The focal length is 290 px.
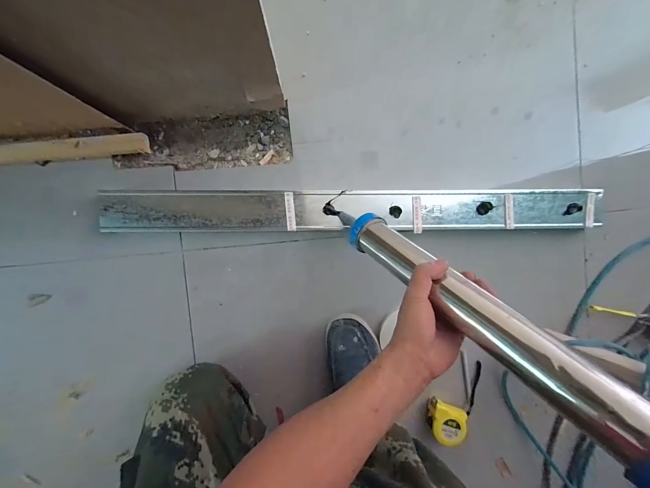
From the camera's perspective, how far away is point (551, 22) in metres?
0.550

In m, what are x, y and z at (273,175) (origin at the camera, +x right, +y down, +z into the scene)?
(-0.100, -0.133, 0.556)

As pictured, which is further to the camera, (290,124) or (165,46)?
(290,124)

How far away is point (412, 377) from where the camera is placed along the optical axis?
0.303 meters

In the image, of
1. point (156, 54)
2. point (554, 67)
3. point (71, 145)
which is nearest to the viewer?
point (156, 54)

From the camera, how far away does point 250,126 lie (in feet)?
1.873

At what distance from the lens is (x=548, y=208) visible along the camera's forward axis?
0.542 m

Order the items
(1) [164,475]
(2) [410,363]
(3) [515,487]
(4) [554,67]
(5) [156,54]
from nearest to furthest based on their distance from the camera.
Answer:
(2) [410,363]
(1) [164,475]
(5) [156,54]
(4) [554,67]
(3) [515,487]

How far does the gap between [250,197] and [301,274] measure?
6.74 inches

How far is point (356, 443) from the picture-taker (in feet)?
0.912

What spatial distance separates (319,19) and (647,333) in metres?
0.897

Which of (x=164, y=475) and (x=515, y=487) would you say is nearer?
(x=164, y=475)

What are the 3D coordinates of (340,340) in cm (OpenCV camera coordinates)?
(2.8, 17.8, 52.8)

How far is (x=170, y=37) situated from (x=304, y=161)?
277 millimetres

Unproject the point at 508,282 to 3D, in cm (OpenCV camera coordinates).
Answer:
(38.2, 8.1, 59.7)

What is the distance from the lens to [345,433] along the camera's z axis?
277 mm

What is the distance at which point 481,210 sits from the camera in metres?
0.534

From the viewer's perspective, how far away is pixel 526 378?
25.9 cm

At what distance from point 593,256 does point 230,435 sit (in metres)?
0.755

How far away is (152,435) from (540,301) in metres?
0.745

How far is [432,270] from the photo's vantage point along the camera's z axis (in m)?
0.324

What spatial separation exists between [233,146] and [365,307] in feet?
1.346

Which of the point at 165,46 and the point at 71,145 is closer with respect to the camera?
the point at 165,46
